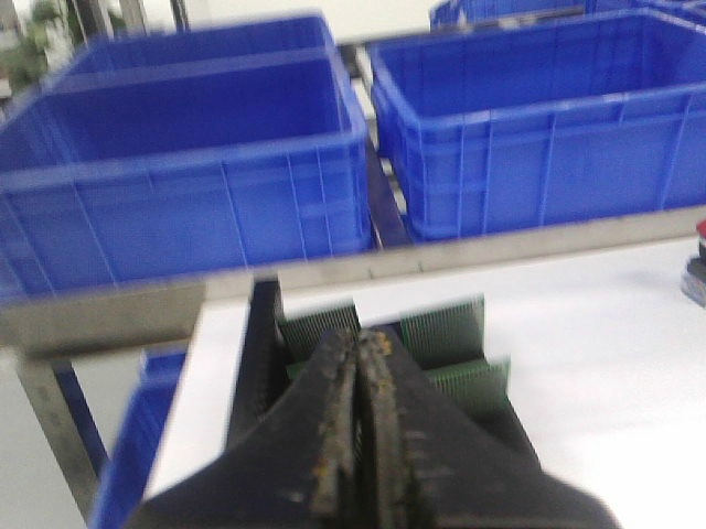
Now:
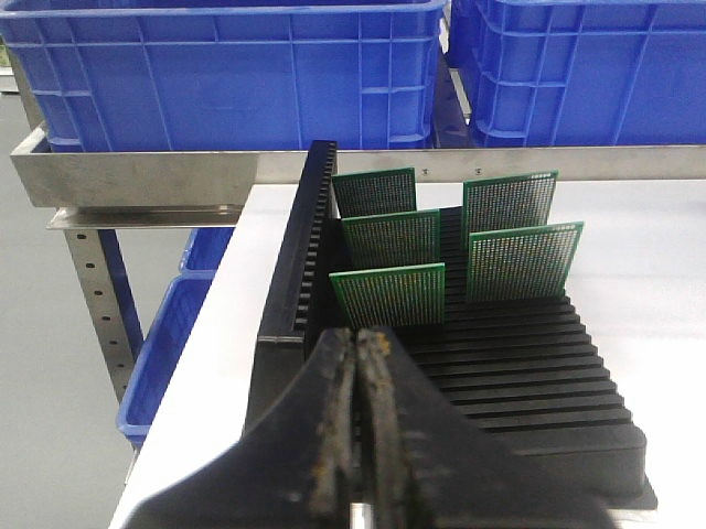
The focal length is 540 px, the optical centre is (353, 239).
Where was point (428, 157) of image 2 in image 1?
[371, 261]
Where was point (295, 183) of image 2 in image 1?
[244, 297]
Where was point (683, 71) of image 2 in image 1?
[590, 159]
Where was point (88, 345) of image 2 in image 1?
[52, 456]
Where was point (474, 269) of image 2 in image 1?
hidden
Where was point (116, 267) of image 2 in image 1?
[72, 392]
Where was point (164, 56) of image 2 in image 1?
[101, 204]
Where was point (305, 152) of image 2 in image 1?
[251, 271]
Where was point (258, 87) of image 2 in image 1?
[198, 219]
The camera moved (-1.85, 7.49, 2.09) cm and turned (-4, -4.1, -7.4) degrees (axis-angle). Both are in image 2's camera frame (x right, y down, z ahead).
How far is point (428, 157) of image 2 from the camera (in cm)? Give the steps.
Same point in image 1: (371, 261)
Lens distortion: small
With the camera's turn undone = (371, 261) rotated by (4, 4.1, 7.4) degrees = (409, 228)
Disparity in y = 228 - 157 = 71 px
Pixels from centre = 228 - 239 = -11 px
Depth = (focal length × move down - pixels from centre × move ahead) / disparity = (540 × 7.49 - (-11) × 2.09) / 71 = (4044.6 - (-22.99)) / 71 = 4067.59 / 71 = 57.3 cm
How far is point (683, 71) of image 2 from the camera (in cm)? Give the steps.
Same point in image 1: (590, 159)
Lens distortion: small
With the camera's turn undone = (590, 159) rotated by (4, 4.1, 7.4) degrees = (652, 152)
Disparity in y = 152 - 71 = 81 px
Pixels from centre = 152 - 239 = -87 px
Depth = (focal length × move down - pixels from centre × move ahead) / disparity = (540 × 7.49 - (-87) × 2.09) / 81 = (4044.6 - (-181.83)) / 81 = 4226.43 / 81 = 52.2 cm
